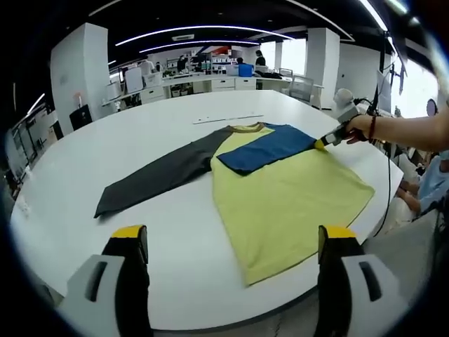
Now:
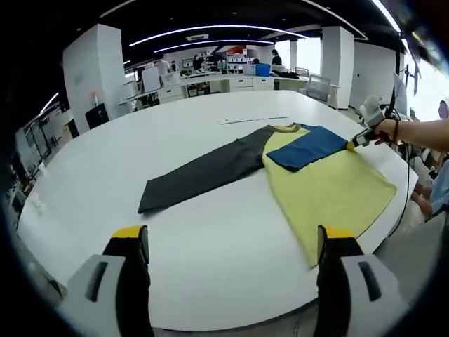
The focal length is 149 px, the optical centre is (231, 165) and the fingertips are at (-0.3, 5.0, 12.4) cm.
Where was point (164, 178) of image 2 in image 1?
[120, 183]
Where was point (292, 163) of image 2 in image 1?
[242, 166]
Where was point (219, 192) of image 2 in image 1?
[168, 195]
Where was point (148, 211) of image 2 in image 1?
[103, 215]
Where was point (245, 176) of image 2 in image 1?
[193, 180]
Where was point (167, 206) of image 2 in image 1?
[119, 210]
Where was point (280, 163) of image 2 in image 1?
[230, 166]
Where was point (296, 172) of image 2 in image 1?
[247, 175]
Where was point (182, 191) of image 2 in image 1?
[133, 195]
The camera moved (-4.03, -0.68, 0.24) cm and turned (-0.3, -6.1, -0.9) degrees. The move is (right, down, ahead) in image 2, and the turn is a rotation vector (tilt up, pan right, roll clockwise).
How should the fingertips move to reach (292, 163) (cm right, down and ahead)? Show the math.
Match in image 1: (242, 166)
Lens distortion: too large to triangulate
Estimated depth ≈ 33.0 cm
Right of the camera ≈ 14.4 cm
Down from the camera ≈ -0.3 cm
Offset = (right, down, depth) − fingertips = (14.4, -0.3, 33.0) − (-0.3, 5.0, 12.4) = (14.7, -5.3, 20.6) cm
Between the fingers? no
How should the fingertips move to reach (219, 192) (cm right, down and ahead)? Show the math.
Match in image 1: (168, 195)
Lens distortion: too large to triangulate
Estimated depth ≈ 28.8 cm
Right of the camera = (x − centre x) × depth / focal length = (219 − 231) × 28.8 / 149 = -2.3 cm
Down from the camera = (y − centre y) × depth / focal length = (192 − 165) × 28.8 / 149 = 5.2 cm
Offset = (right, down, depth) − fingertips = (-2.3, 5.2, 28.8) − (-0.3, 5.0, 12.4) = (-2.0, 0.2, 16.4) cm
Between the fingers? no
